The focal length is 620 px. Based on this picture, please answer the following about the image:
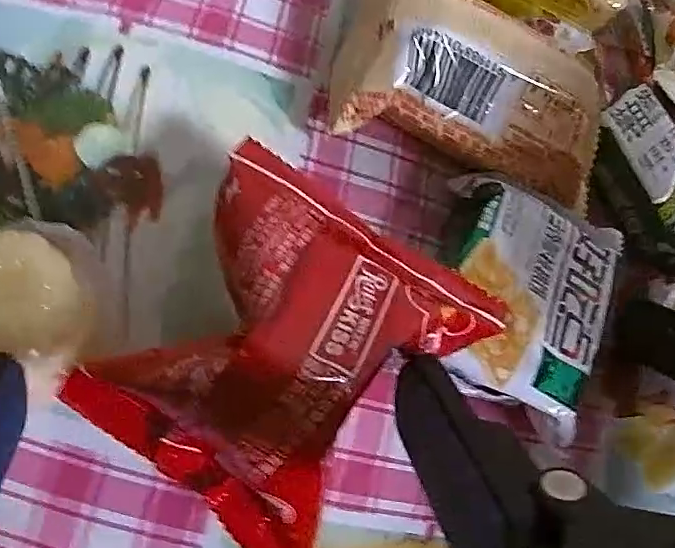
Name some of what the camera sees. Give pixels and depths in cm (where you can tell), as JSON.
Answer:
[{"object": "crumpled red snack packet", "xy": [309, 324], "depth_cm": 12.2}, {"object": "round pale cake", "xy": [8, 296]}]

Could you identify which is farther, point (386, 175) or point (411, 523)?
point (386, 175)

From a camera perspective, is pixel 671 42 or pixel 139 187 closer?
pixel 139 187

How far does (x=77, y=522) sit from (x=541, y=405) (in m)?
0.120

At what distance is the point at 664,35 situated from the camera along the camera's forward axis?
0.232m

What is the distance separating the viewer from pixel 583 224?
7.15 inches

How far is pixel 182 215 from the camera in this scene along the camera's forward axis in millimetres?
162

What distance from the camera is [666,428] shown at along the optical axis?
0.207m

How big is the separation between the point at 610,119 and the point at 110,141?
0.170 m

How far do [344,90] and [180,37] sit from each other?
5.5 cm

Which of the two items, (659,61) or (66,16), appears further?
(659,61)

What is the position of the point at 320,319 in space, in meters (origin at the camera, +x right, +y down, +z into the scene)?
(-0.003, 0.009, 0.123)

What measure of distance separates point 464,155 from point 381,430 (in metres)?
0.083

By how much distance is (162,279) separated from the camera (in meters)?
0.156

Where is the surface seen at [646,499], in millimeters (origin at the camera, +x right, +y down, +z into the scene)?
(117, 84, 195)

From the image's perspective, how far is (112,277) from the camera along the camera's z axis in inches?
5.95

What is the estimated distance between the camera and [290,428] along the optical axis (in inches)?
4.75

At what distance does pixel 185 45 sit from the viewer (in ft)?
0.577
